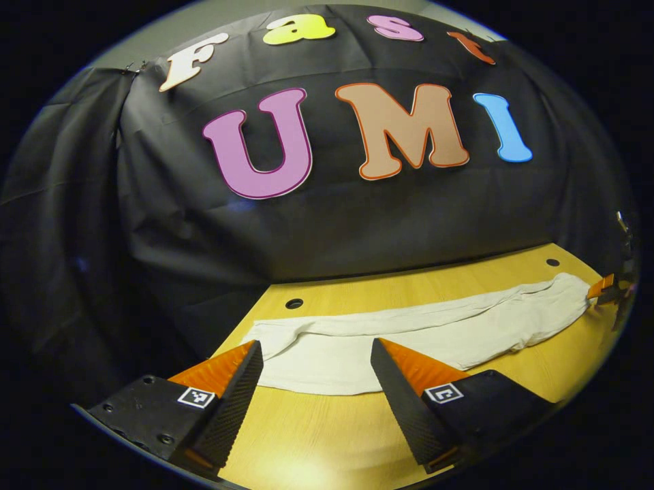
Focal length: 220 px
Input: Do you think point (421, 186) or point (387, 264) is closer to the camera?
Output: point (421, 186)
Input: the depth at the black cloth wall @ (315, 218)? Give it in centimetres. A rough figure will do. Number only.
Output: 57
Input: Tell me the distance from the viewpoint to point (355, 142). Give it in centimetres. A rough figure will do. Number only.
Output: 47
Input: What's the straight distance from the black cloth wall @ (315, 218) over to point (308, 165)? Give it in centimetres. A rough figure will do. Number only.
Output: 16
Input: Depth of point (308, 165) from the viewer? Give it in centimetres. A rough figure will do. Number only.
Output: 50
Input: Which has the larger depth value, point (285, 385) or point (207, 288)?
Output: point (207, 288)
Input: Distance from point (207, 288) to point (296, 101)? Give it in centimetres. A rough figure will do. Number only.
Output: 72
